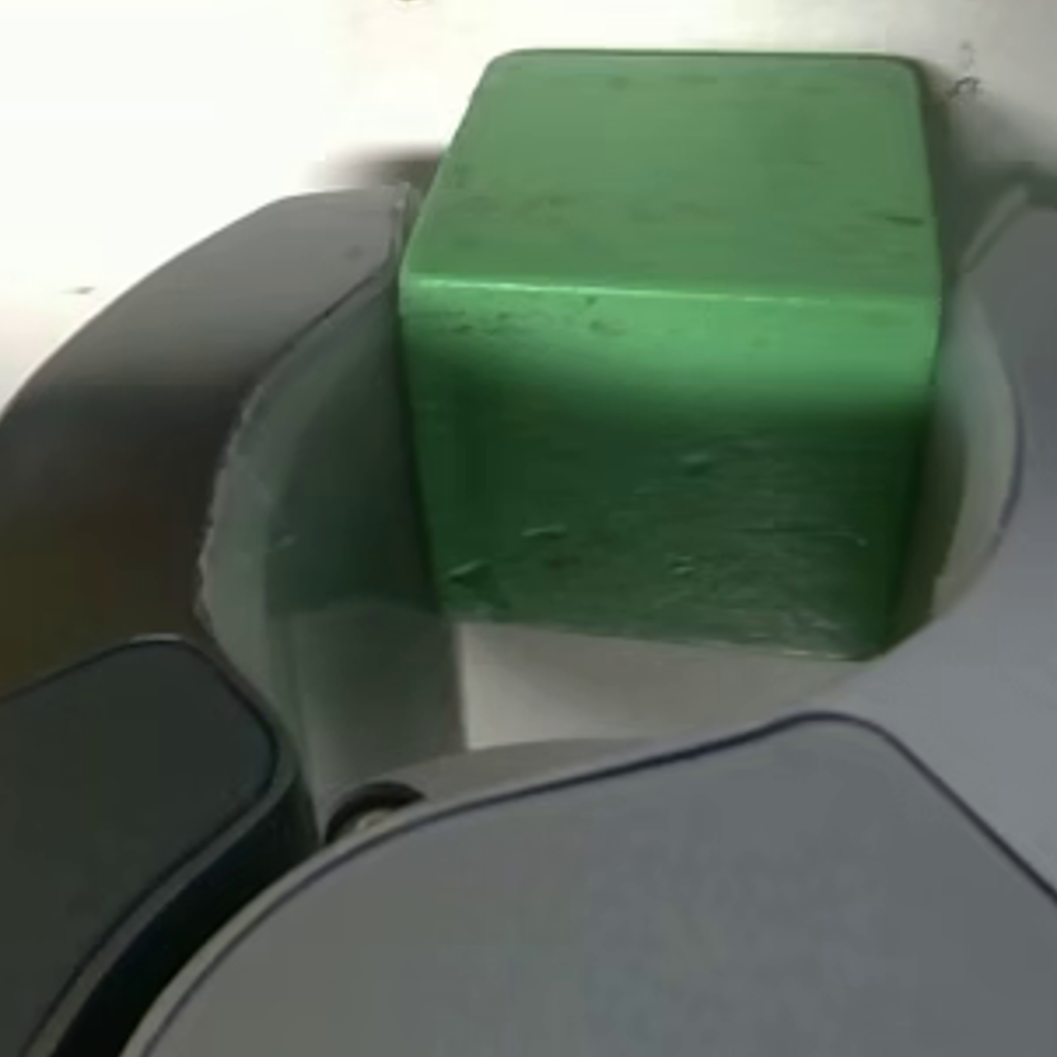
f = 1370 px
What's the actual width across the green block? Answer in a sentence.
Measured across, the green block comes to 0.039 m.
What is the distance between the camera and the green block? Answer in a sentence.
As far as I can tell, the green block is 0.101 m from the camera.
